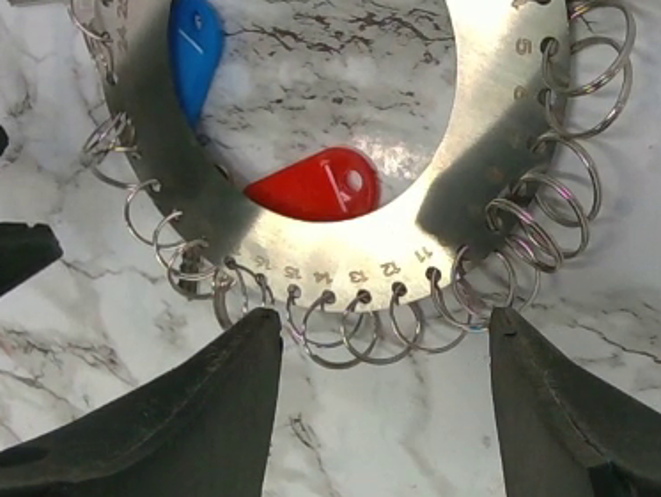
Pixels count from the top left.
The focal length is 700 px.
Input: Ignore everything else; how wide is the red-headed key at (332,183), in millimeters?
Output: about 18 millimeters
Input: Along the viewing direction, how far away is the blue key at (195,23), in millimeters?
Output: about 198 millimeters
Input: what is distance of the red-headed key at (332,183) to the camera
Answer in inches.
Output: about 7.7 inches
